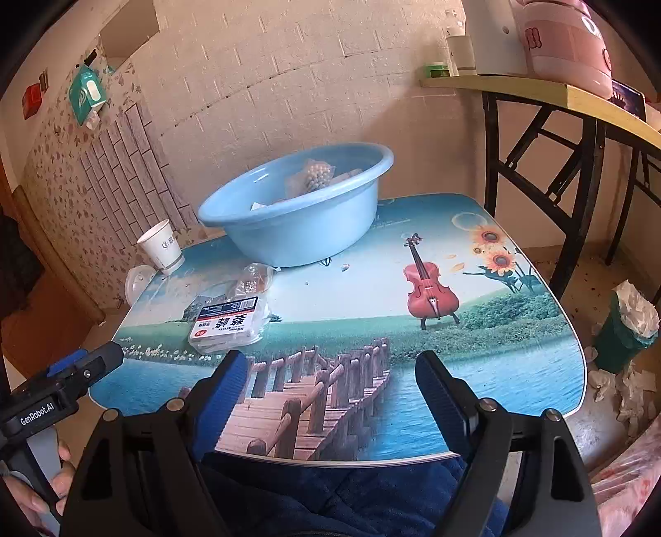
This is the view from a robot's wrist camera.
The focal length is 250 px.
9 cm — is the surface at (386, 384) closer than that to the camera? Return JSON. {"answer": false}
